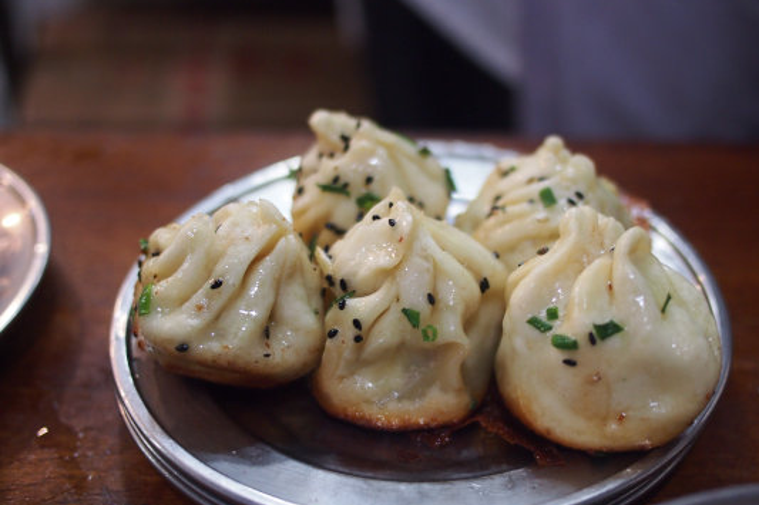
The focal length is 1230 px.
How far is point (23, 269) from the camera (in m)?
0.40
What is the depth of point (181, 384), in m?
0.36
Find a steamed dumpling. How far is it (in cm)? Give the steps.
Pixel: (604, 342)
Opposite edges: (561, 222), (650, 447)
Apparent size = sqrt((650 - 561)**2 + (447 - 222)**2) = 242 px
Physical size ~ 6.6 cm
Distance = focal length * physical size / apparent size = 1230 * 6.6 / 242 = 33.5 cm
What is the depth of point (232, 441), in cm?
34.2
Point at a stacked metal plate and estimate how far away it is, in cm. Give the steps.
Pixel: (370, 467)
Opposite edges: (127, 424), (682, 454)
Apparent size = sqrt((682 - 127)**2 + (454 - 424)**2) = 556 px
Physical size ~ 15.1 cm
Distance = focal length * physical size / apparent size = 1230 * 15.1 / 556 = 33.4 cm
